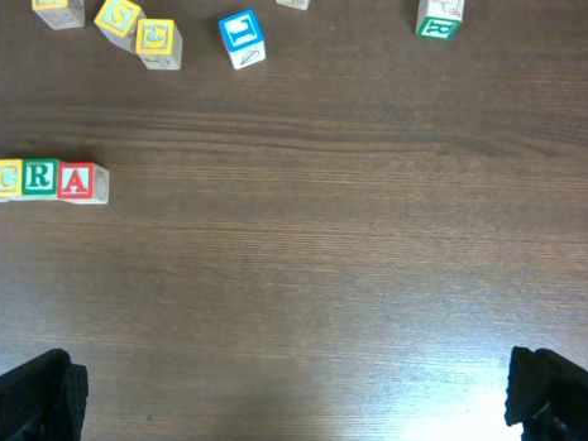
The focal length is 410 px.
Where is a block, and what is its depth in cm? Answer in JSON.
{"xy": [240, 29], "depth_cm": 33.9}
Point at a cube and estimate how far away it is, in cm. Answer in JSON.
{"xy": [158, 49], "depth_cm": 34.1}
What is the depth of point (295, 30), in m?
0.37
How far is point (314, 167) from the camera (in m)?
0.36
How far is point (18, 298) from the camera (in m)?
0.36
